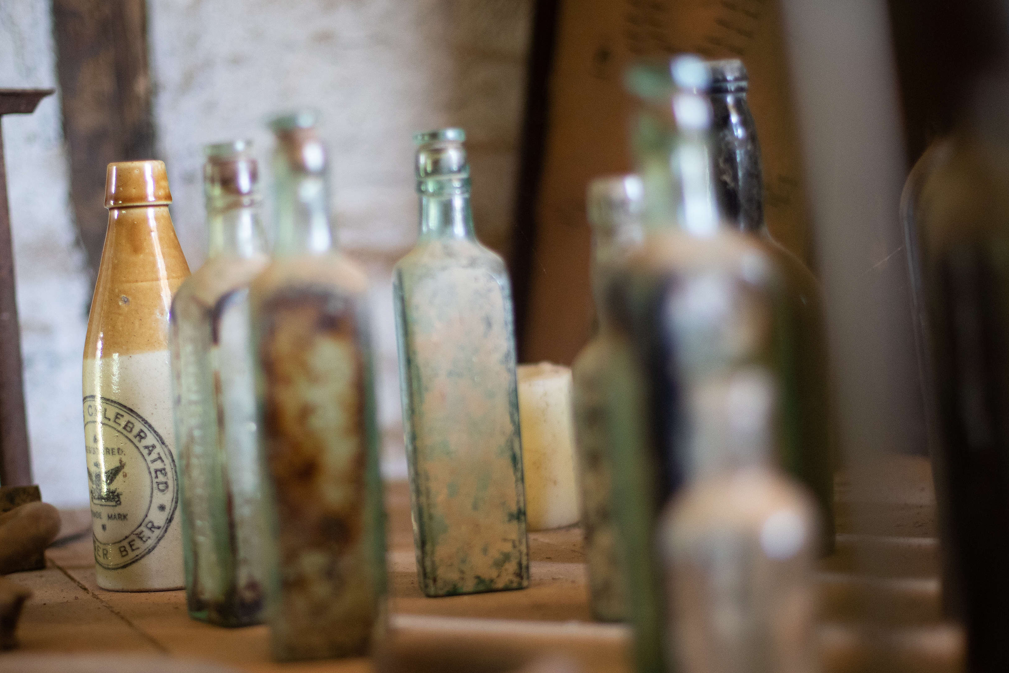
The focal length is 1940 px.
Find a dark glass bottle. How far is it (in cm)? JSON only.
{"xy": [789, 297], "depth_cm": 90.4}
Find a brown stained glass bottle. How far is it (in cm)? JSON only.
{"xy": [316, 417], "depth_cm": 76.6}
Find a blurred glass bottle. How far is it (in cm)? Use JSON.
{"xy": [674, 330], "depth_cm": 63.6}
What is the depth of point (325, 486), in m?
0.77
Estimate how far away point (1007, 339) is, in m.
0.66
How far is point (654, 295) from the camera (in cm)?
63.7
